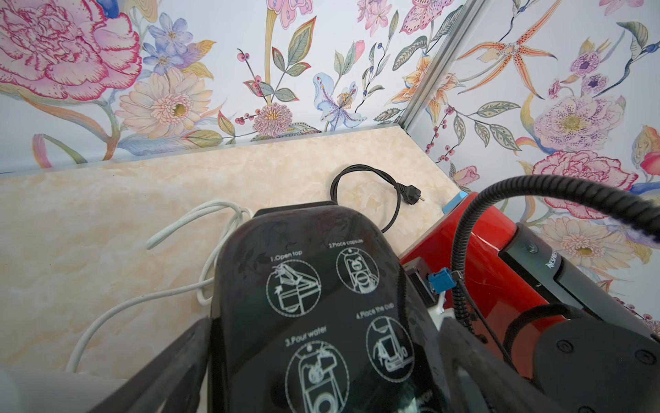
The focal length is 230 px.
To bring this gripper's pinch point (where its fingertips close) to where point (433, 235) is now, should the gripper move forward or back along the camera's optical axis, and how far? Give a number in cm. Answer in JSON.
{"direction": "forward", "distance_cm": 17.0}

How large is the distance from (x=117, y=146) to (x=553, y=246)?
3.010ft

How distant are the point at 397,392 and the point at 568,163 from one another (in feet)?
2.161

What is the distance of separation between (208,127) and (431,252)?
0.430 metres

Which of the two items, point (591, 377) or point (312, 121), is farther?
point (312, 121)

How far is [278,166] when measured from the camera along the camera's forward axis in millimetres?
468

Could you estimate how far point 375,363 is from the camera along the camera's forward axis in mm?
86

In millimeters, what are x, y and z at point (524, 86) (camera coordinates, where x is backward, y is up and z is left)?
(-526, 245, -451)

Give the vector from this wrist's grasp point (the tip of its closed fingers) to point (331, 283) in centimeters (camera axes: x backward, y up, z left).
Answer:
(-0.4, 1.8, -0.2)

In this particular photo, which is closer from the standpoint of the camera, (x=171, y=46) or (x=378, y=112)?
(x=171, y=46)

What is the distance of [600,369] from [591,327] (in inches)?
0.75

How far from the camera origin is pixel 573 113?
0.474 meters

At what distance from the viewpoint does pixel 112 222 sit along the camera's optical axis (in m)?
0.316

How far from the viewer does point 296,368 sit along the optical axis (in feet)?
0.261

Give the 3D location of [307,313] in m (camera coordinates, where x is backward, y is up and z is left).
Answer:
(-0.090, -0.040, 0.007)

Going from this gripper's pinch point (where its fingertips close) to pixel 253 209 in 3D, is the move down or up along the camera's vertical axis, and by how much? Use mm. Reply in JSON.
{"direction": "up", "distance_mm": 37}

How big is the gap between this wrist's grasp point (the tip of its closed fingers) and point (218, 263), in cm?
5.3

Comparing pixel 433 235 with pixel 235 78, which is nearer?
pixel 433 235

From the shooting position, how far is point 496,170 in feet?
1.993

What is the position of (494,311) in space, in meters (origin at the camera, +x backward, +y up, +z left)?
(-0.239, -0.107, -0.174)

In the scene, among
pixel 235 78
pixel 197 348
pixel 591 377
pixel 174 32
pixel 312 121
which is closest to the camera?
pixel 197 348

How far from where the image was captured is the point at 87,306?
0.257 metres

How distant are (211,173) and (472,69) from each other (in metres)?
0.673

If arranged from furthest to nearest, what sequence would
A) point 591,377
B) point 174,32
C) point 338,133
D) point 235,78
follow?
point 338,133 > point 235,78 > point 174,32 > point 591,377

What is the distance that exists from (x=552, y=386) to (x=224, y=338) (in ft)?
0.517

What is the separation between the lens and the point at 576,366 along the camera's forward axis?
4.57 inches

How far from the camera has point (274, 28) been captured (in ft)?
1.238
